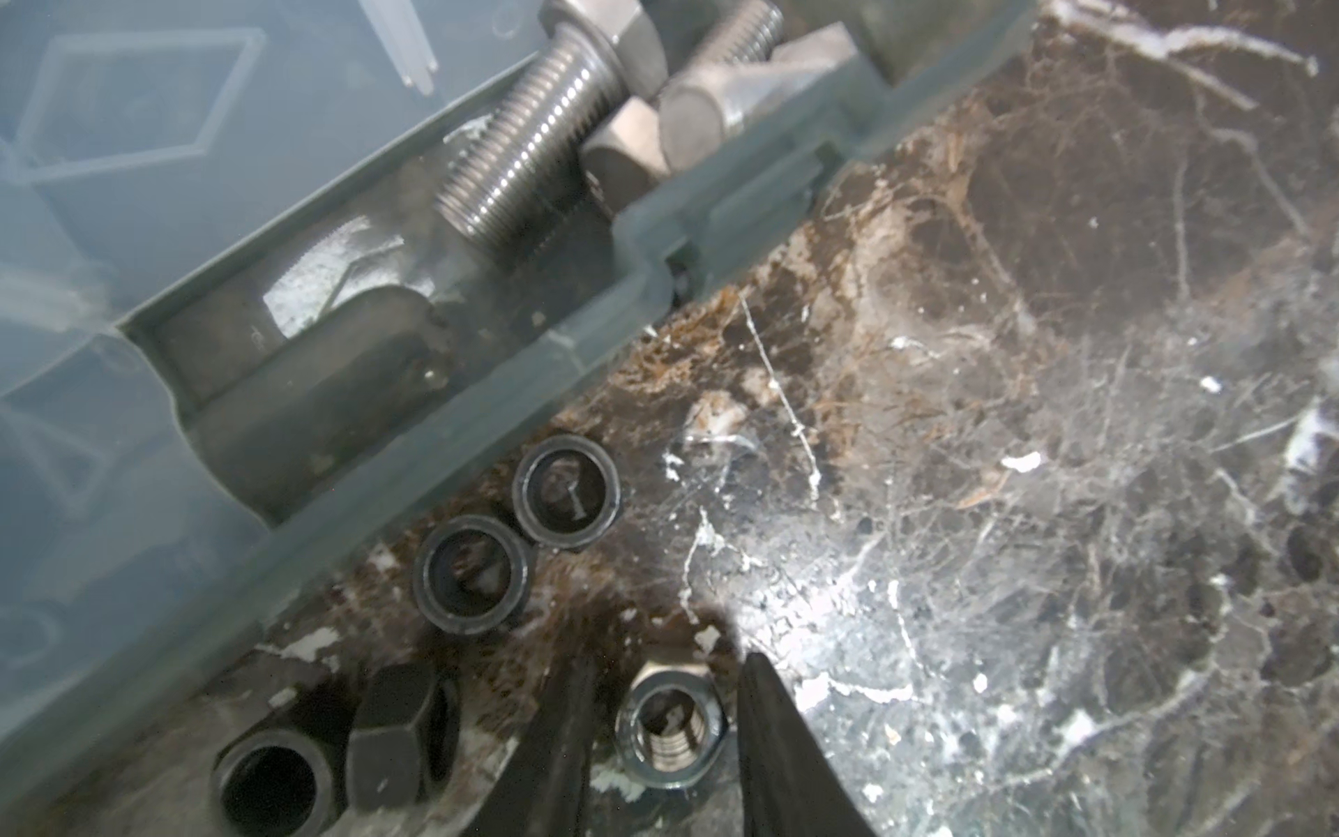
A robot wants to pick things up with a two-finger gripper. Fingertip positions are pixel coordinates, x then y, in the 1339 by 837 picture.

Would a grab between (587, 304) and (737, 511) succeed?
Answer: No

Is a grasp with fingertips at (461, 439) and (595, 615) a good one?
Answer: Yes

